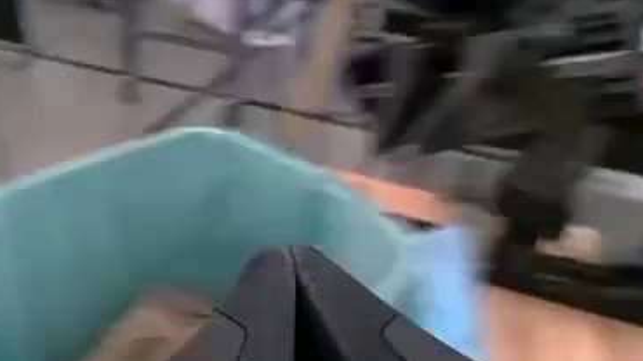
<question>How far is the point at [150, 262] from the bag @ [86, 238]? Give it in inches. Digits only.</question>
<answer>1.9</answer>
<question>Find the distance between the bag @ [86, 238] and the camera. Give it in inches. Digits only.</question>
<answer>12.3</answer>
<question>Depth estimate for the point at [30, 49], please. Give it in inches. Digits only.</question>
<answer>122.3</answer>
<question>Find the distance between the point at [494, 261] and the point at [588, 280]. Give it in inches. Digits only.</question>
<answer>4.2</answer>
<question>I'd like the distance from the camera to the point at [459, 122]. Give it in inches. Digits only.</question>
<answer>12.5</answer>
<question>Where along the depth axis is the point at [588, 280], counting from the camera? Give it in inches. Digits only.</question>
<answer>27.9</answer>
